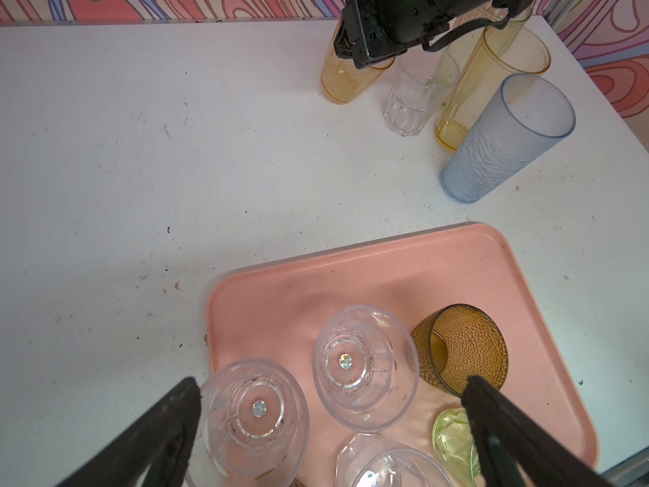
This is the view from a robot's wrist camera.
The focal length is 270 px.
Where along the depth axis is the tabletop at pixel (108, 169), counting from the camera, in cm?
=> 34.0 cm.
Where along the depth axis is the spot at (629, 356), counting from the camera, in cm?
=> 33.7 cm.
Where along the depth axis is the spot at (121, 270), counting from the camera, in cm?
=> 30.0 cm.
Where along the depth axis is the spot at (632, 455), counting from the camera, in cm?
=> 29.6 cm.
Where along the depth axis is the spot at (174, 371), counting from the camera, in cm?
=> 27.4 cm.
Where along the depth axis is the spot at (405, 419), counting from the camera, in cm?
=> 28.4 cm.
